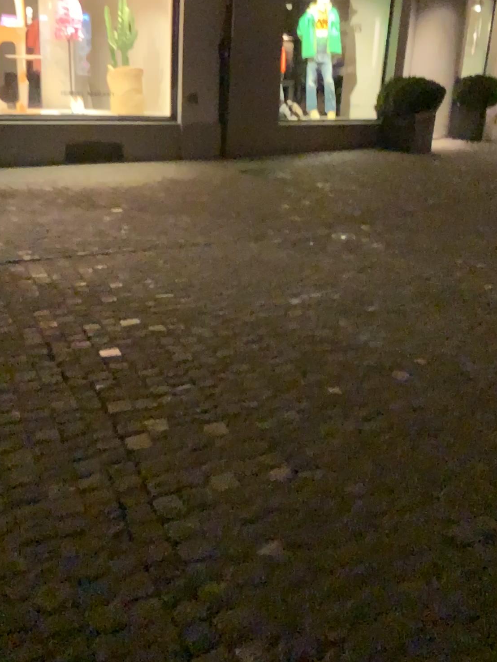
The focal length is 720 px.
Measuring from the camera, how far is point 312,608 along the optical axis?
6.15 feet

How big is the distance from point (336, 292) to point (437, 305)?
594 mm

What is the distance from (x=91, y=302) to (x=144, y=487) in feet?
5.98

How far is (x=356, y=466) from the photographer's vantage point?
8.25ft

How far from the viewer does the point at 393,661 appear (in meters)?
1.72

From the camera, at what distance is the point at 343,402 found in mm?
2953

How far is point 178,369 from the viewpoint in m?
3.17

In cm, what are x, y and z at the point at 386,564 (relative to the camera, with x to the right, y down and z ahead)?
(39, 67, 205)

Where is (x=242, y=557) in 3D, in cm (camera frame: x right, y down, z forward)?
(-2, 64, 204)

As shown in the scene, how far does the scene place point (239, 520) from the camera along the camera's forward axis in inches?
86.5

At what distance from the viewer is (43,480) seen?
7.71 ft

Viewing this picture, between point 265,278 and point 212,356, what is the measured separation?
49.5 inches

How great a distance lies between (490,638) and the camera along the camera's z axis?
182 centimetres

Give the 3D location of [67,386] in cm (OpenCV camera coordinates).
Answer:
(-75, 23, 298)

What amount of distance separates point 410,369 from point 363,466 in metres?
0.91

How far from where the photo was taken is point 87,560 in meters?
2.00
